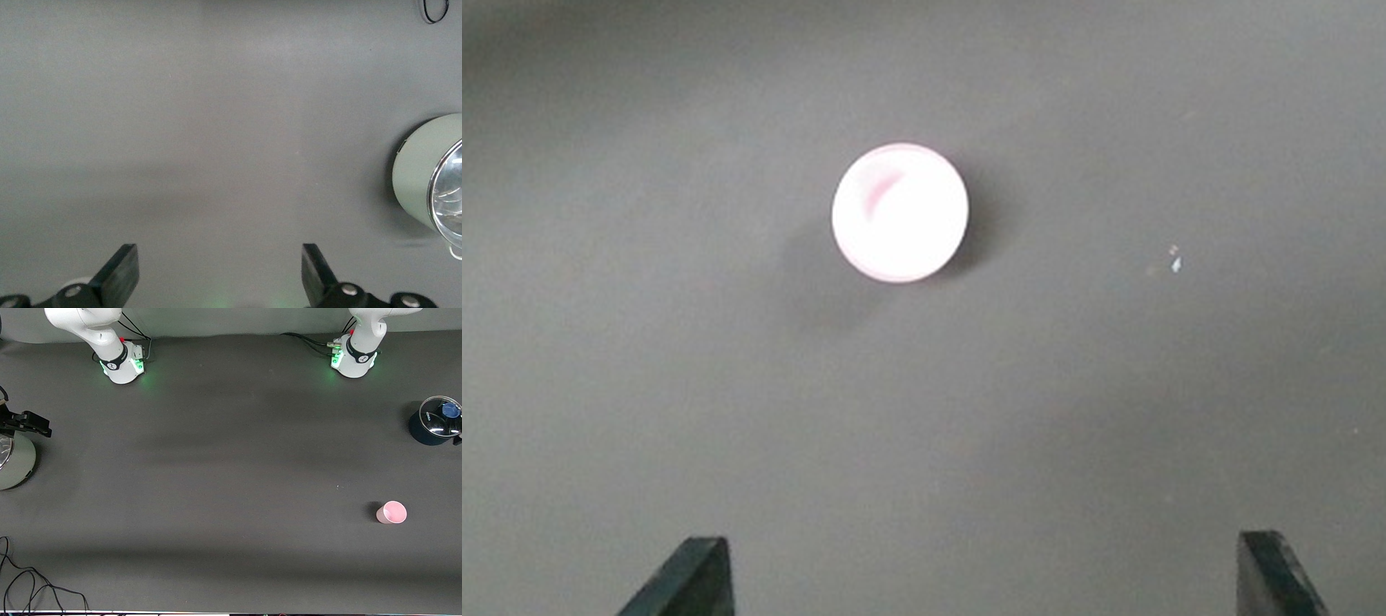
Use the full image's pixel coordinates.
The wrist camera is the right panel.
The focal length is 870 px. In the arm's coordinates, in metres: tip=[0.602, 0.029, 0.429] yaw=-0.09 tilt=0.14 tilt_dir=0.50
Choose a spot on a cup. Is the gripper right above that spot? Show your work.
Cup: pixel (897, 212)
Going straight down, the gripper lands at: (955, 350)
Gap right in the image ≈ -0.034 m
Gap up in the image ≈ 0.092 m
Image right, in the arm's axes = (cos(yaw), sin(yaw)) = (cos(-0.09), sin(-0.09)) = (0.996, -0.090)
Image up, in the arm's axes = (-sin(yaw), cos(yaw)) = (0.090, 0.996)
Move = gap right × image right + gap up × image up = -0.034 × (0.996, -0.090) + 0.092 × (0.090, 0.996) = (-0.026, 0.095) m
New position = tip + move = (0.602, 0.029) + (-0.026, 0.095) = (0.576, 0.124) m
Length of the move = √((-0.026)² + 0.095²) = 0.098 m
Lined up (within 0.02 m)? 0.098 ≥ 0.02, so no
